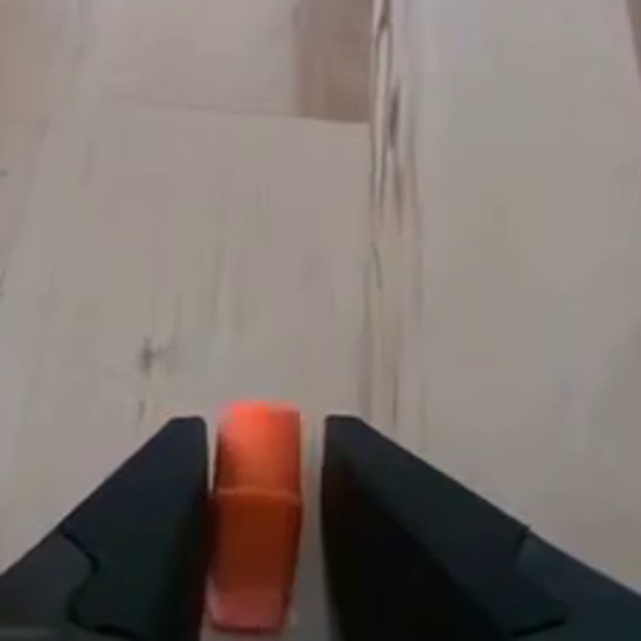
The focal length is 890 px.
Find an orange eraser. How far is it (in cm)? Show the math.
Position in the image: (255, 495)
Endpoints: (250, 632), (263, 400)
Span in the image = sqrt((263 - 250)^2 + (632 - 400)^2) = 232 px
Actual span: about 2.6 cm
Distance from the camera = focal length * actual span / span in the image = 890 * 2.6 / 232 = 10.0 cm
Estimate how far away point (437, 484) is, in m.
0.084
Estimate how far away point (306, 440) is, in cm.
11.3
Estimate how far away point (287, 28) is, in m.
0.148
